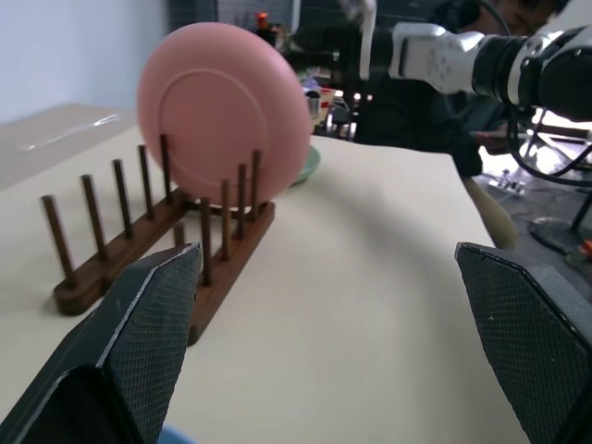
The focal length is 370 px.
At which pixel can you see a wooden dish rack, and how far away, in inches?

(156, 232), 14.5 in

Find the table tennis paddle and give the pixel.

I can't find the table tennis paddle in this picture.

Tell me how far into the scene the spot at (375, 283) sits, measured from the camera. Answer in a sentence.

It's roughly 13.7 in from the lens.

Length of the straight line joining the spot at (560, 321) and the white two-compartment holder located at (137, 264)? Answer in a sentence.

I don't see the white two-compartment holder anywhere in the frame.

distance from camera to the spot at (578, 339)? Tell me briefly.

Maybe 2.4 in.

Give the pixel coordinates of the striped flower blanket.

There isn't a striped flower blanket in this view.

